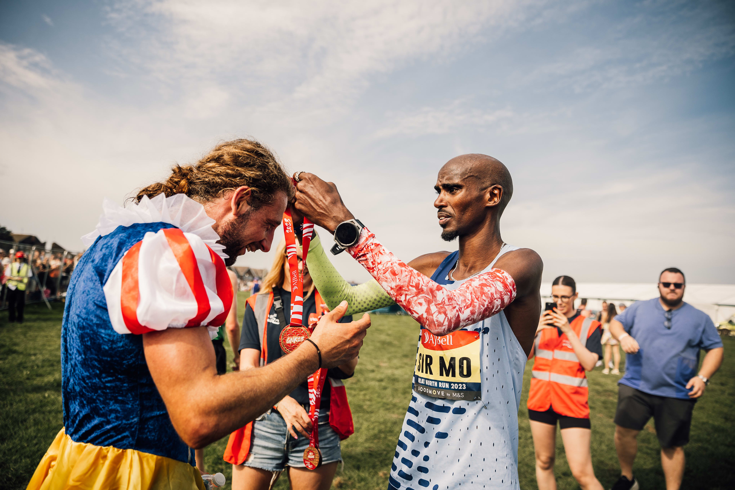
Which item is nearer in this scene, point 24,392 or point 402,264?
point 402,264

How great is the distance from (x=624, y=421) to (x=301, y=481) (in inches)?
181

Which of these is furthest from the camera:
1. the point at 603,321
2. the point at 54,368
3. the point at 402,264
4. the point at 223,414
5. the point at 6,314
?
the point at 603,321

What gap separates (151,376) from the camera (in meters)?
1.37

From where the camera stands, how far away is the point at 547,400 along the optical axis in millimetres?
4551

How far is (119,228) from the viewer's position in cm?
145

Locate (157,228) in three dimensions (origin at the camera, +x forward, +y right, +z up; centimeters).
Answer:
(140, -78, 6)

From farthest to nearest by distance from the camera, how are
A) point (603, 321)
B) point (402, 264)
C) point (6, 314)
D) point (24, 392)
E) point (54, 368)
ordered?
point (603, 321), point (6, 314), point (54, 368), point (24, 392), point (402, 264)

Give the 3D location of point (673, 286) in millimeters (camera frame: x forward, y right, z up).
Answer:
(5285, 4289, -581)

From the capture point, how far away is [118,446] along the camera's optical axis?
1.37m

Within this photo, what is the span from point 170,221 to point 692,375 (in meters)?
6.47

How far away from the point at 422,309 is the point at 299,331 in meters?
0.91

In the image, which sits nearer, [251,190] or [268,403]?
[268,403]

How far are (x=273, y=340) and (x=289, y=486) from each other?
2.46m

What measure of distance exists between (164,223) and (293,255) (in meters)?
0.77

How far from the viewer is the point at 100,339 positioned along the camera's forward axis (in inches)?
51.6

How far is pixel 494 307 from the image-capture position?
1721mm

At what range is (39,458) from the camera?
4383 millimetres

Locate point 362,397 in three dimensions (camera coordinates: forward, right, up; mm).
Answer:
(8344, -117, -3380)

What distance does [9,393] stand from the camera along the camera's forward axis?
618 cm

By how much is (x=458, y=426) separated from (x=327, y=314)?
2.90 ft

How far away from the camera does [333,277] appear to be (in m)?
2.48

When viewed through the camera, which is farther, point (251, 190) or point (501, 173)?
point (501, 173)
